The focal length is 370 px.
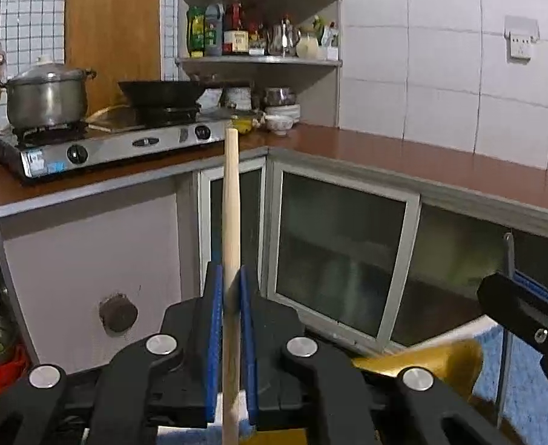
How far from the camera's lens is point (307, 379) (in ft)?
0.248

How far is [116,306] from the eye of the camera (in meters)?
1.028

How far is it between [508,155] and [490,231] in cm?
55.1

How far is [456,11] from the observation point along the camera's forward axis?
120.1cm

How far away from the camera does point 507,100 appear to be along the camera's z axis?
47.16 inches

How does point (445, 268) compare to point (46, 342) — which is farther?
point (445, 268)

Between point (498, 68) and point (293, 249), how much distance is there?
1.073 metres

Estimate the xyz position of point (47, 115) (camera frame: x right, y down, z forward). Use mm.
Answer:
(-595, -275, 829)

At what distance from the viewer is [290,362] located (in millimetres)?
78

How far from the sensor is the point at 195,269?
1.207 meters

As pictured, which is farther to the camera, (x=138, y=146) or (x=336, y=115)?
(x=336, y=115)

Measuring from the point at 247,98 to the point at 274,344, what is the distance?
1.707 m

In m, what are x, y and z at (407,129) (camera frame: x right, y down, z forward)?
(0.585, -0.384, 1.512)

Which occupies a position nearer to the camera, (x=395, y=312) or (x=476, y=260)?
(x=476, y=260)

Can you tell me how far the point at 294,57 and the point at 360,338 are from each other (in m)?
1.159

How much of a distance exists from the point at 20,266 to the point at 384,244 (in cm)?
101.6

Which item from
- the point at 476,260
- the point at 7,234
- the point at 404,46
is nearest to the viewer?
the point at 7,234

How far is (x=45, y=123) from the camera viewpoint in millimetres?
835

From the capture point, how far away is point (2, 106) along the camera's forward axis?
3.249 feet

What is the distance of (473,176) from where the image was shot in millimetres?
1026

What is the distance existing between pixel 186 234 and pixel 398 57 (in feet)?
3.707

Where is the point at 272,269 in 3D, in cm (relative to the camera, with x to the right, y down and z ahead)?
(-0.3, 18.2, 143.7)

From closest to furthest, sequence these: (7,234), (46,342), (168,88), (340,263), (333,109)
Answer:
(7,234)
(46,342)
(168,88)
(340,263)
(333,109)
